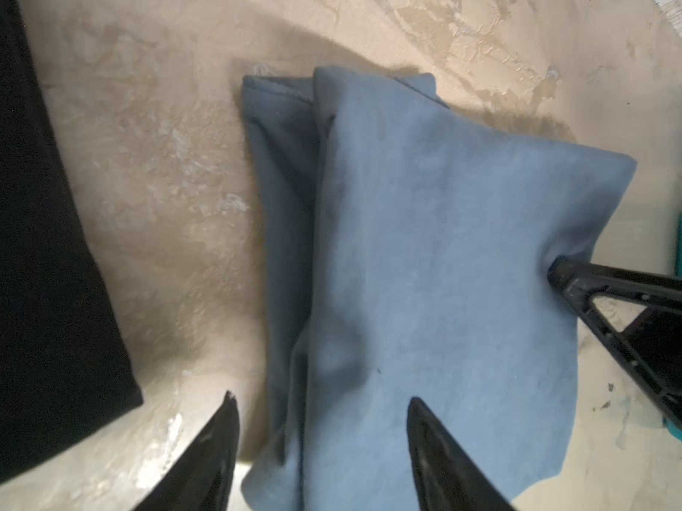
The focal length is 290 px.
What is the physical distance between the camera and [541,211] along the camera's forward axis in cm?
17.7

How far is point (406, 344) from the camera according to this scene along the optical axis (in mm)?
128

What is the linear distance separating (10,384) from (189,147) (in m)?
0.08

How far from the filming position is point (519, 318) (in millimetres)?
174

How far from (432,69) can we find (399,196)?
0.318 ft

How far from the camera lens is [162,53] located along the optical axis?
0.322 feet

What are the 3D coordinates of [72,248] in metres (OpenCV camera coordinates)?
(-0.078, -0.002, 0.078)

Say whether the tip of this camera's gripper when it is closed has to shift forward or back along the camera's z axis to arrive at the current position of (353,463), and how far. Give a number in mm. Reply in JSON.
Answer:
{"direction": "forward", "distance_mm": 21}

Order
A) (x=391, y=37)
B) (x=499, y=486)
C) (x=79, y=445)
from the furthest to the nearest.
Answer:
(x=499, y=486) → (x=391, y=37) → (x=79, y=445)

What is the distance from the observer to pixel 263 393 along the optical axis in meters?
0.13

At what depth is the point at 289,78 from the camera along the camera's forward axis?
0.12 meters

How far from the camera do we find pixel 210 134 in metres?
0.11

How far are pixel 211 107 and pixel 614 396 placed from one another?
1.461 ft

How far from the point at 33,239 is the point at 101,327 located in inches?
1.13

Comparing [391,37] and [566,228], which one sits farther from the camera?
[566,228]

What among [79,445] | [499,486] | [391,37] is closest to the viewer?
[79,445]

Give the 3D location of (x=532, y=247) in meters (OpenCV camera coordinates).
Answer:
(0.112, -0.005, 0.177)

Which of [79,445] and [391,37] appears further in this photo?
[391,37]

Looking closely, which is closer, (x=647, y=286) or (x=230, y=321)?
(x=230, y=321)

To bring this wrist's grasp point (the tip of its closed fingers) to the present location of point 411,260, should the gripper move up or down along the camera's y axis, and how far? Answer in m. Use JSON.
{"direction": "up", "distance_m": 0.046}

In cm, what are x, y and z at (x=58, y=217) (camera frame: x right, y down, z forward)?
(-8.0, -1.0, 7.5)

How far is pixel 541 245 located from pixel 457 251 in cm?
8.2

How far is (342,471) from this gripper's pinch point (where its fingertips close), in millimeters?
35

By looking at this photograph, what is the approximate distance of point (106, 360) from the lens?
0.268 feet

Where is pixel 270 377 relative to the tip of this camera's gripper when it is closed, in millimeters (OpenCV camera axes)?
(-24, 1, 28)

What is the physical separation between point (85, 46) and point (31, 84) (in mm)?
25

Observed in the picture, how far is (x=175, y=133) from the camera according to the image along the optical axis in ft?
0.34
